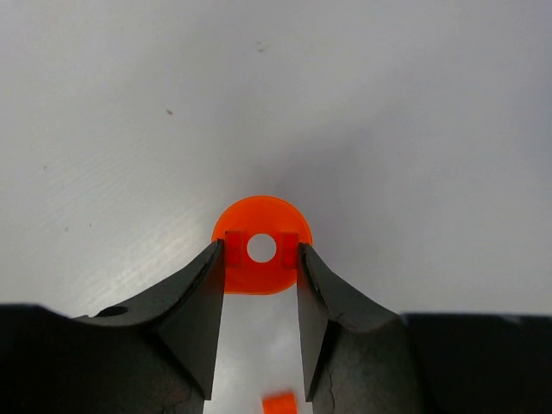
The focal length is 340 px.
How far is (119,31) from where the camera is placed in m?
0.235

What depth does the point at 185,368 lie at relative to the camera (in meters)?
0.082

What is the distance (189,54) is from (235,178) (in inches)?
3.74

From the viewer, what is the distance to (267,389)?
0.246 m

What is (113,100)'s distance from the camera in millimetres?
234

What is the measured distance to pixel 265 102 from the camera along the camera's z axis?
0.811 ft

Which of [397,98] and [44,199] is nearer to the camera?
[44,199]

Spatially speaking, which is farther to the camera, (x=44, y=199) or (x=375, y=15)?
(x=375, y=15)

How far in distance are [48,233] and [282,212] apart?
0.175 meters

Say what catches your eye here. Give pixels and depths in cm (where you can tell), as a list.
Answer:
- small orange brick (278, 404)
- round orange lego (259, 216): 15.4 cm

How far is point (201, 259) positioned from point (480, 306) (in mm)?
248

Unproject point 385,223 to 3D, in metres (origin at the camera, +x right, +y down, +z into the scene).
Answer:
(0.085, 0.011, 0.258)

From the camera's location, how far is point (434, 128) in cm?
26.3

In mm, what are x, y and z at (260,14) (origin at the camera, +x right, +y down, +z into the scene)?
(-11, -144, 247)

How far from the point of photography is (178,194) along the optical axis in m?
0.239

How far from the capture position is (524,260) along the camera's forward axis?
0.272 m

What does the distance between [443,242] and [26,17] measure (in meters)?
0.342
